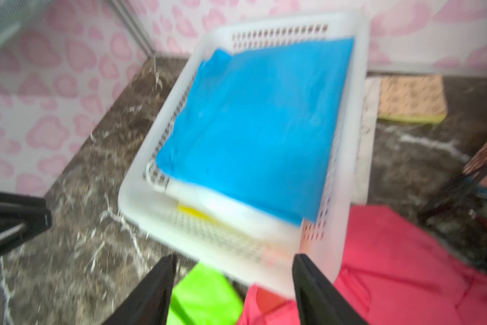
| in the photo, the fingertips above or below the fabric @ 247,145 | Below. |
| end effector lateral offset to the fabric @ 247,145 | Right 2.0 cm. |
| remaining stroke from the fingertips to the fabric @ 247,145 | 14.4 cm. |
